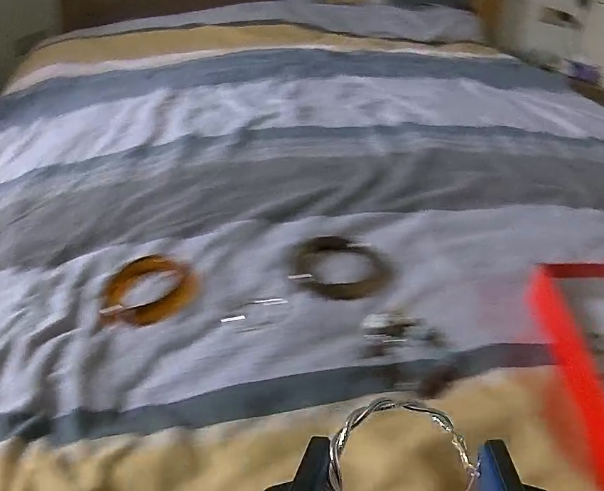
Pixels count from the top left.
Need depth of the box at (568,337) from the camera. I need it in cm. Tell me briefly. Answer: The box at (568,337) has a depth from the camera of 25.5 cm.
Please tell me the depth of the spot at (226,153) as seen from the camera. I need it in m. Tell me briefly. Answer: Looking through the camera, the spot at (226,153) is about 0.560 m away.
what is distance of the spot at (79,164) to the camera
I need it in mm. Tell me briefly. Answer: The spot at (79,164) has a depth from the camera of 590 mm.
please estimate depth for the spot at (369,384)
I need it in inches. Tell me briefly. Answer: From the lens, the spot at (369,384) is about 10.5 in away.
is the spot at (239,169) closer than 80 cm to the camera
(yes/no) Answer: yes
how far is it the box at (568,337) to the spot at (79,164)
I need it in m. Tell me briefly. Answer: Going straight from the box at (568,337) to the spot at (79,164) covers 0.646 m.
